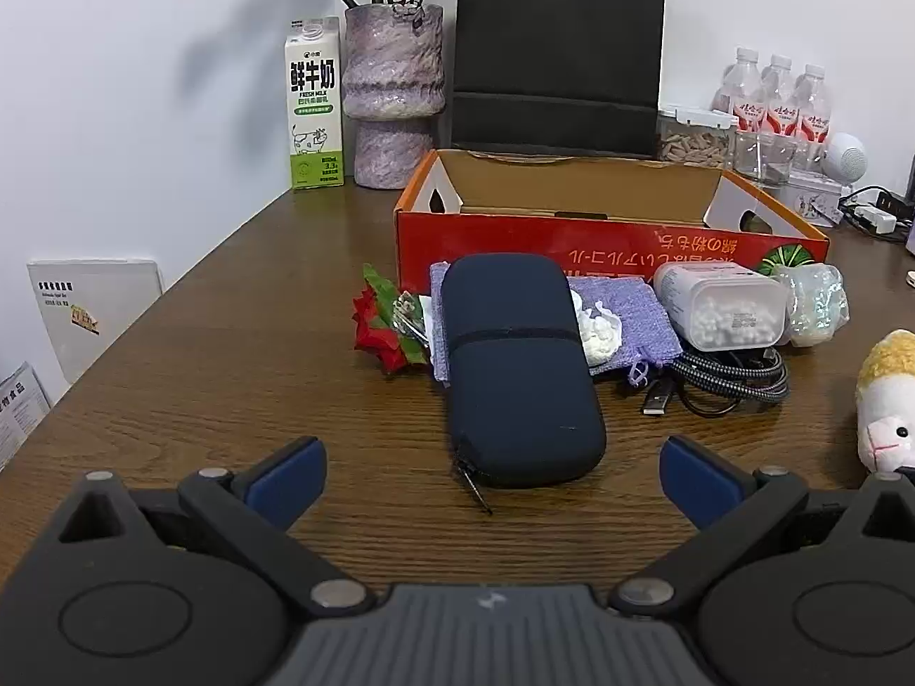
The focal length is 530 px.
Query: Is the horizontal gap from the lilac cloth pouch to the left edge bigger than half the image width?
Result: yes
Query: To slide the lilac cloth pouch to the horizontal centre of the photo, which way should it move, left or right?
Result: left
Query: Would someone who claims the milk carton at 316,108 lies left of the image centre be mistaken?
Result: no
